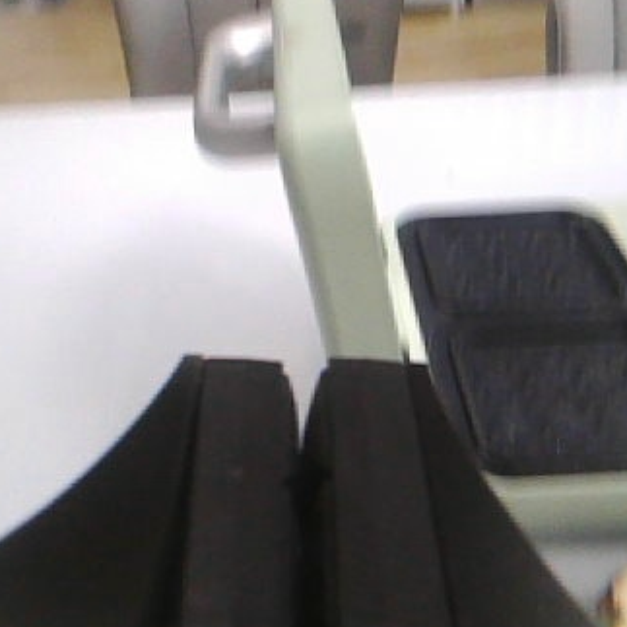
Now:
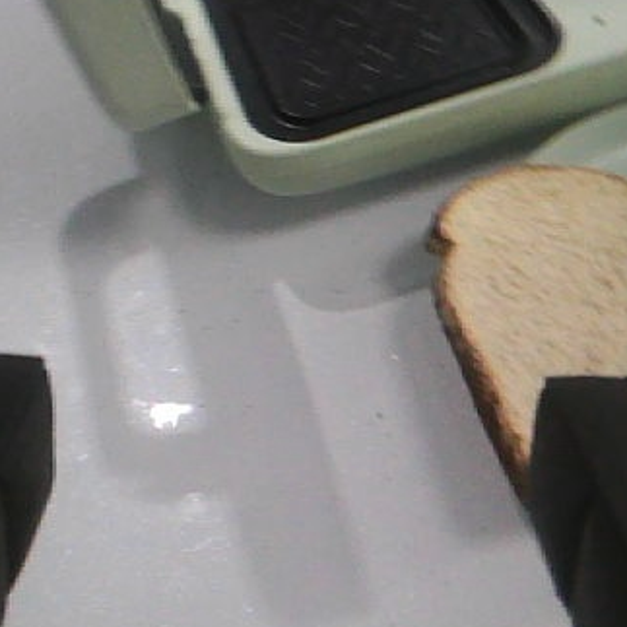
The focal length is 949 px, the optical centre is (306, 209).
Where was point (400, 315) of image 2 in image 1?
out of view
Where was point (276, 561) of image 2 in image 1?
out of view
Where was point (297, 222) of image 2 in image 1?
hidden
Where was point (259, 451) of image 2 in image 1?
out of view
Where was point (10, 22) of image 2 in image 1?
[247, 311]
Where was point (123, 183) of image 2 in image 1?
hidden
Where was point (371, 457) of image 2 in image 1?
out of view
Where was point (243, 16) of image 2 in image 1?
[456, 358]
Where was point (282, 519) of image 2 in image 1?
out of view
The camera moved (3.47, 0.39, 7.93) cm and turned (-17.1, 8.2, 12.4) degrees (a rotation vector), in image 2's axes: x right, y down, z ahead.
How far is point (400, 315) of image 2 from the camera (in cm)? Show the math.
In image 1: out of view, so can't triangulate
Depth ≈ 38.6 cm
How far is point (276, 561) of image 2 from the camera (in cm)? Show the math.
In image 1: out of view, so can't triangulate
Depth ≈ 32.5 cm
